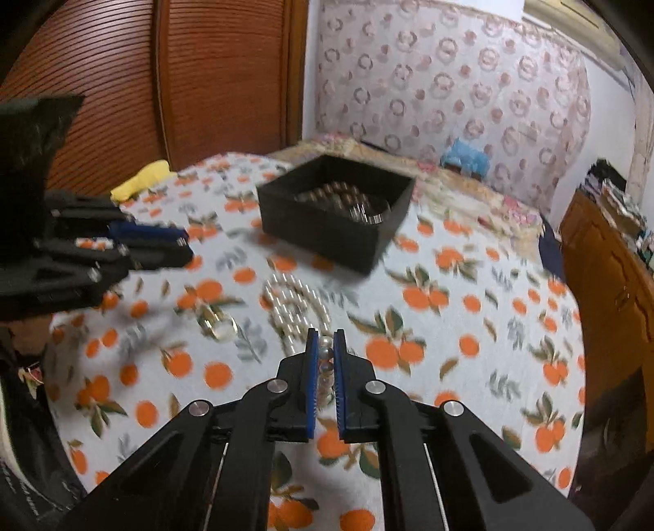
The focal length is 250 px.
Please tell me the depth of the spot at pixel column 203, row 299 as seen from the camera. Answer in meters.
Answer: Approx. 0.204 meters
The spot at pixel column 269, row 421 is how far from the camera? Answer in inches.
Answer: Approx. 2.6 inches
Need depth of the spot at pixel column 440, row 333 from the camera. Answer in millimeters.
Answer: Approx. 189 millimeters
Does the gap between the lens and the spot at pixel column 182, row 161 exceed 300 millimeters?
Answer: Yes
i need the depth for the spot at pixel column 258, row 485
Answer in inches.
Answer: Approx. 1.6 inches
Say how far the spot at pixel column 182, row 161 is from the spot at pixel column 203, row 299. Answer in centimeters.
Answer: Approx. 89.8 centimeters
